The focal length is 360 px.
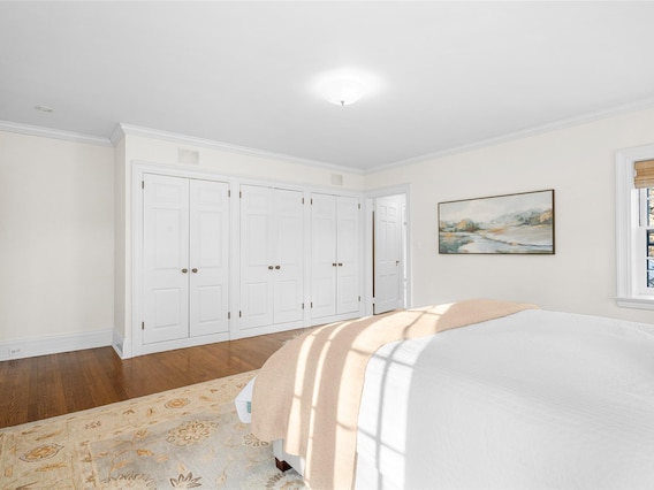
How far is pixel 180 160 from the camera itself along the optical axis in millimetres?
4226

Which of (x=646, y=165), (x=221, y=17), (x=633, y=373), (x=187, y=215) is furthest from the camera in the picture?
(x=187, y=215)

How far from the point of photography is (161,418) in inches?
97.3

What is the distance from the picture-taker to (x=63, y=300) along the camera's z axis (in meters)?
4.07

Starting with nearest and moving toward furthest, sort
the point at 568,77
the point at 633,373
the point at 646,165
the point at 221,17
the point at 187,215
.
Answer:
the point at 633,373
the point at 221,17
the point at 568,77
the point at 646,165
the point at 187,215

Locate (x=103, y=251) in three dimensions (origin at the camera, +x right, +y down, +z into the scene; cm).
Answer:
(-276, 8, 431)

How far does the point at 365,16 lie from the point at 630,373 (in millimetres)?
2121

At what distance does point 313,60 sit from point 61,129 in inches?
125

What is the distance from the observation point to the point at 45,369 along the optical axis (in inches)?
135

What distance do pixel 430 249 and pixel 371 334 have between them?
11.8 ft

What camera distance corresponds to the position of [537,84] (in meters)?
2.99

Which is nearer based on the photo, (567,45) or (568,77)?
(567,45)

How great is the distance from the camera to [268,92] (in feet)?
10.0

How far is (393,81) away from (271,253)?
9.48 feet

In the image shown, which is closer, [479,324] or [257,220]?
[479,324]

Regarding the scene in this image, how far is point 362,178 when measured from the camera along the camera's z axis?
6.15 meters

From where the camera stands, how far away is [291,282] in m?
5.27

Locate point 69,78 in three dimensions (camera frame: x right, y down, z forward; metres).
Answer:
(-2.03, -1.31, 2.75)

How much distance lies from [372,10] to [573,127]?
9.38 feet

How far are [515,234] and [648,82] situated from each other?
1.77 meters

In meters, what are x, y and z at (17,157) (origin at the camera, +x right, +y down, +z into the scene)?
(-3.39, -0.96, 3.81)

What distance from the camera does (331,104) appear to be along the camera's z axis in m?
3.34

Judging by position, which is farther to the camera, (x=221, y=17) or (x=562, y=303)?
(x=562, y=303)
